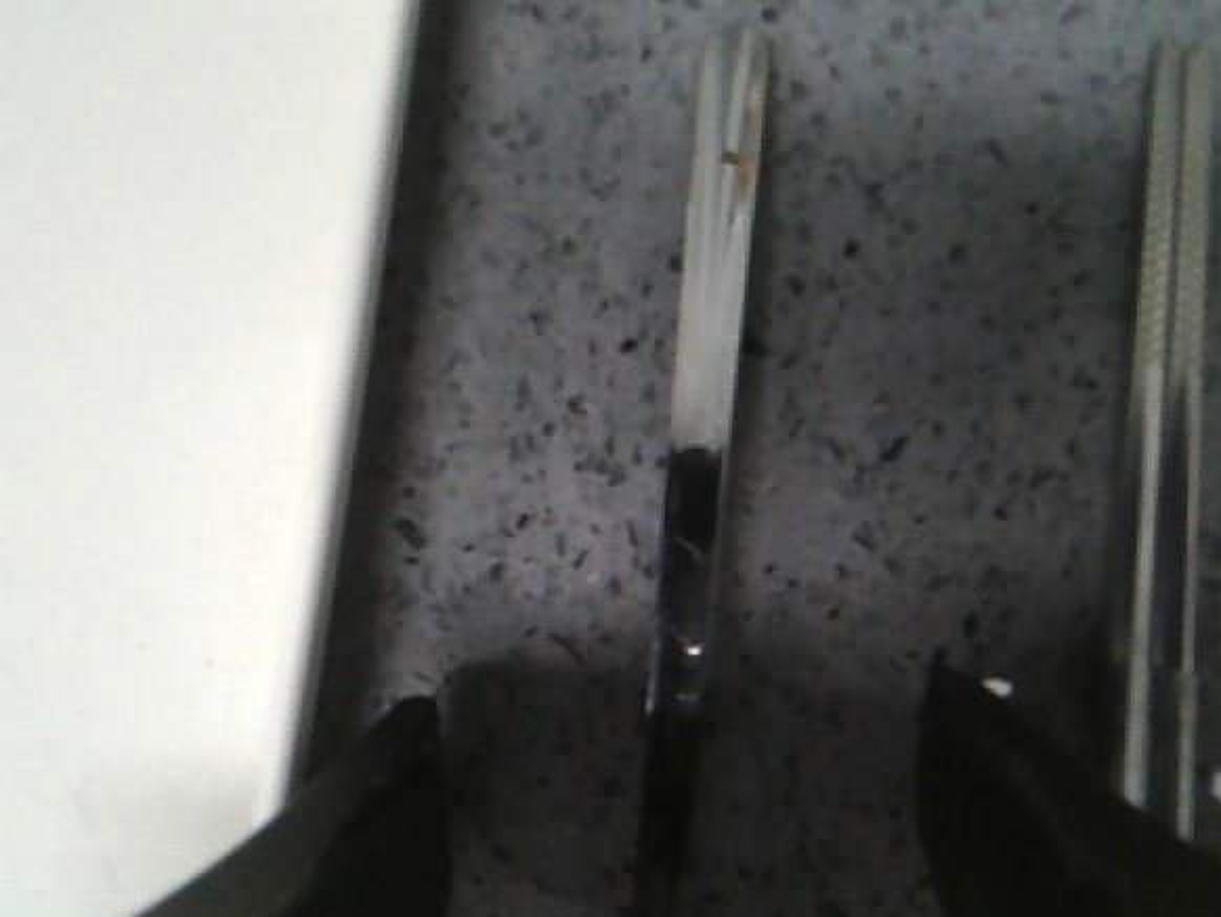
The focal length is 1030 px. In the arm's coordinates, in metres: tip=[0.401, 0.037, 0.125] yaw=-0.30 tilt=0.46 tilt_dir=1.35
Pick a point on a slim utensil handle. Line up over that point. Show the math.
Slim utensil handle: at (705, 294)
Where the gripper would land: (693, 750)
Gap right in the picture ≈ 0.002 m
Gap up in the picture ≈ 0.056 m
Picture right, in the arm's axes = (cos(yaw), sin(yaw)) = (cos(-0.30), sin(-0.30)) = (0.955, -0.296)
Picture up, in the arm's axes = (-sin(yaw), cos(yaw)) = (0.296, 0.955)
Move = gap right * picture right + gap up * picture up = 0.002 * (0.955, -0.296) + 0.056 * (0.296, 0.955) = (0.018, 0.053) m
Target = tip + move = (0.401, 0.037) + (0.018, 0.053) = (0.419, 0.090) m
Distance to move = sqrt(0.018^2 + 0.053^2) = 0.056 m
Lined up to begin with (within 0.02 m)? 0.056 >= 0.02, so no
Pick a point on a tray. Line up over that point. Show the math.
Tray: at (170, 418)
Where the gripper would land: (693, 750)
Gap right in the picture ≈ -0.064 m
Gap up in the picture ≈ 0.042 m
Picture right, in the arm's axes = (cos(yaw), sin(yaw)) = (cos(-0.30), sin(-0.30)) = (0.955, -0.296)
Picture up, in the arm's axes = (-sin(yaw), cos(yaw)) = (0.296, 0.955)
Move = gap right * picture right + gap up * picture up = -0.064 * (0.955, -0.296) + 0.042 * (0.296, 0.955) = (-0.049, 0.059) m
Target = tip + move = (0.401, 0.037) + (-0.049, 0.059) = (0.352, 0.096) m
Distance to move = sqrt((-0.049)^2 + 0.059^2) = 0.077 m
Lined up to begin with (within 0.02 m)? 0.077 >= 0.02, so no
